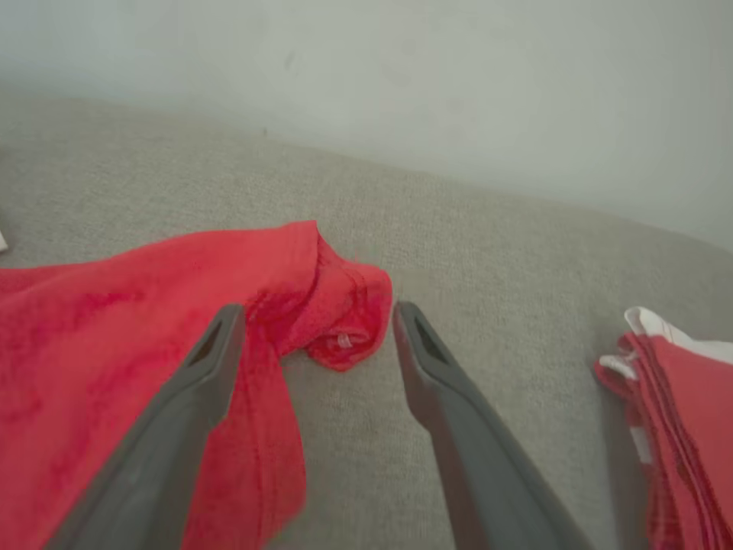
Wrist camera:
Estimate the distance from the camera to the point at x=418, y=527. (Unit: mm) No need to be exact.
Maybe 147 millimeters.

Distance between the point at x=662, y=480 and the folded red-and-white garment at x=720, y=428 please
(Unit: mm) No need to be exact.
36 millimeters or so.

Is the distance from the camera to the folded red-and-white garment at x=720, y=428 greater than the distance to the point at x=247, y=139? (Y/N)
N.

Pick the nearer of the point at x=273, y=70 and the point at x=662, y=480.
The point at x=662, y=480 sits closer.

